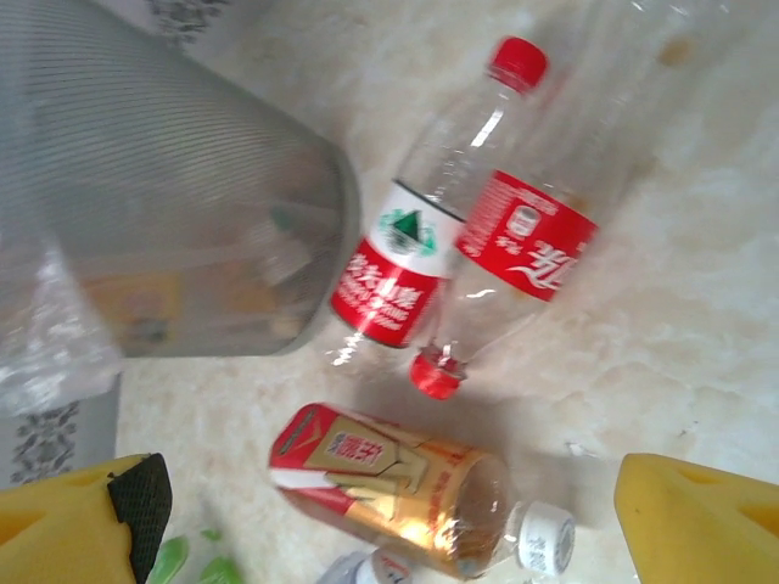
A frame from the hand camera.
1. Scanning the image like a line of Arabic text, which would you come to first, the white cap located at (548,529) or the bottle located at (422,495)?
the white cap
2. For someone facing the lens head-on, which arm, left or right, could reach the white cap located at (548,529) without crossing their body?
left
